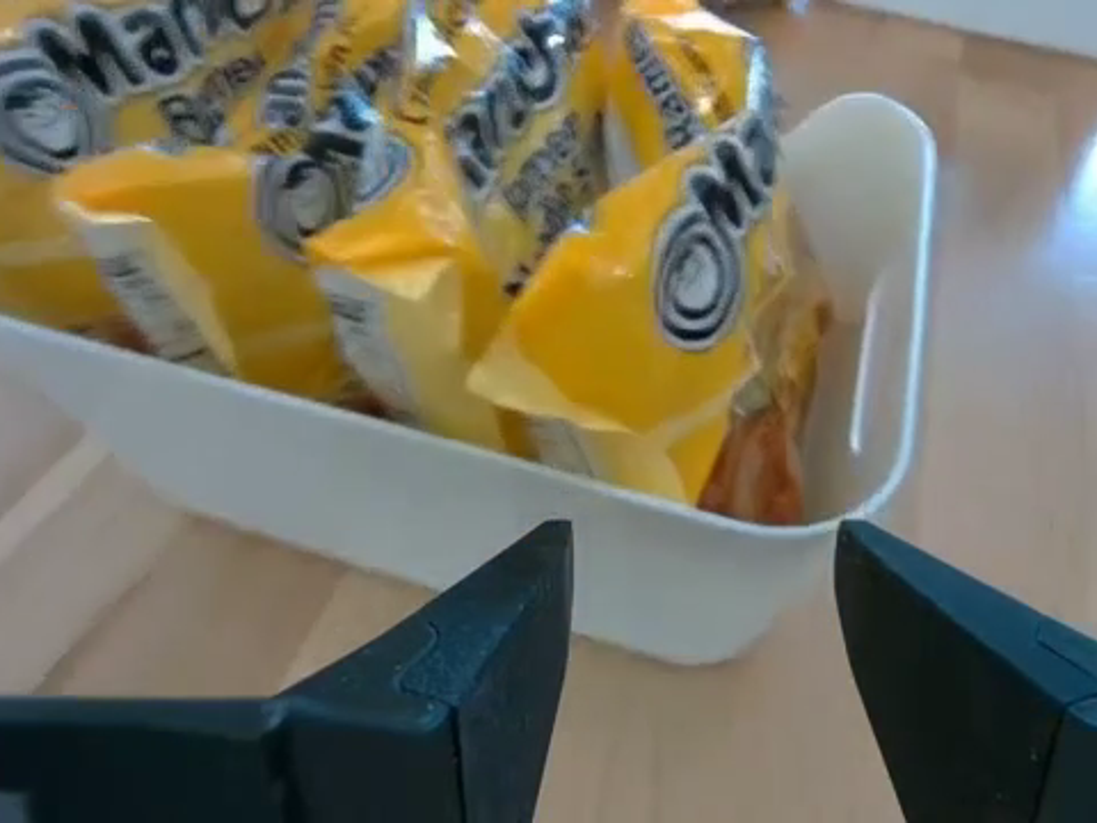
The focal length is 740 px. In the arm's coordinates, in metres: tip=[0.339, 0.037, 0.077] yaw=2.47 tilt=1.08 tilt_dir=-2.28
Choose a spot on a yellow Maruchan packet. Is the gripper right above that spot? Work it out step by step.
Yellow Maruchan packet: at (39, 81)
Going straight down, the gripper lands at: (653, 732)
Gap right in the image: about -0.120 m
Gap up in the image: about 0.075 m
Image right, in the arm's axes = (cos(yaw), sin(yaw)) = (cos(2.47), sin(2.47)) = (-0.783, 0.622)
Image up, in the arm's axes = (-sin(yaw), cos(yaw)) = (-0.622, -0.783)
Move = gap right * image right + gap up * image up = -0.120 * (-0.783, 0.622) + 0.075 * (-0.622, -0.783) = (0.047, -0.133) m
Goal = tip + move = (0.339, 0.037) + (0.047, -0.133) = (0.386, -0.096) m
Distance to move = sqrt(0.047^2 + (-0.133)^2) = 0.141 m
Lined up (within 0.02 m)? 0.141 >= 0.02, so no
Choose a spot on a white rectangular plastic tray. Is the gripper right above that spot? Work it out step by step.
White rectangular plastic tray: at (401, 501)
Going straight down, the gripper lands at: (653, 732)
Gap right in the image: about -0.053 m
Gap up in the image: about 0.025 m
Image right, in the arm's axes = (cos(yaw), sin(yaw)) = (cos(2.47), sin(2.47)) = (-0.783, 0.622)
Image up, in the arm's axes = (-sin(yaw), cos(yaw)) = (-0.622, -0.783)
Move = gap right * image right + gap up * image up = -0.053 * (-0.783, 0.622) + 0.025 * (-0.622, -0.783) = (0.026, -0.053) m
Goal = tip + move = (0.339, 0.037) + (0.026, -0.053) = (0.365, -0.016) m
Distance to move = sqrt(0.026^2 + (-0.053)^2) = 0.059 m
Lined up (within 0.02 m)? 0.059 >= 0.02, so no
